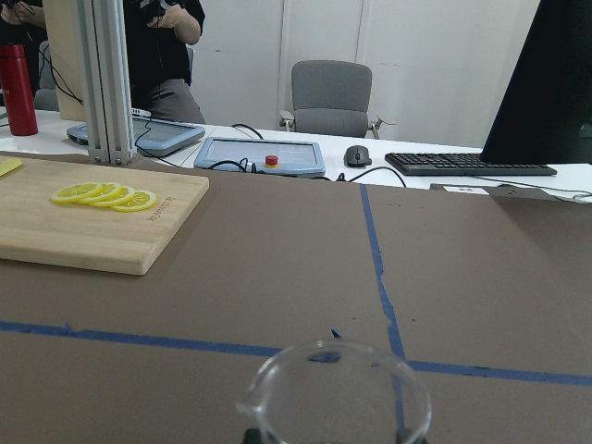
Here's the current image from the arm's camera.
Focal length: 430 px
How far is point (263, 151) beyond point (528, 216) as seen from the camera? Use cm. Answer in a sentence.
Answer:
The distance from the camera to point (263, 151) exceeds that to point (528, 216) by 43.4 cm.
What is the distance between point (245, 55) and point (276, 394), measured point to point? Use cm. Tell me briefly.
Answer:
The Euclidean distance from point (245, 55) to point (276, 394) measures 237.7 cm.
How far from the camera would you say point (245, 55) is? Use cm. Tell me briefly.
Answer:
The depth at point (245, 55) is 241.5 cm.
Estimate depth: point (173, 243). Use cm. Tell me briefly.
Answer:
Along the camera's viewing axis, point (173, 243) is 48.2 cm out.
How far is point (276, 394) from where the picture was taken? Use cm. Tell me briefly.
Answer:
Looking through the camera, point (276, 394) is about 30.5 cm away.
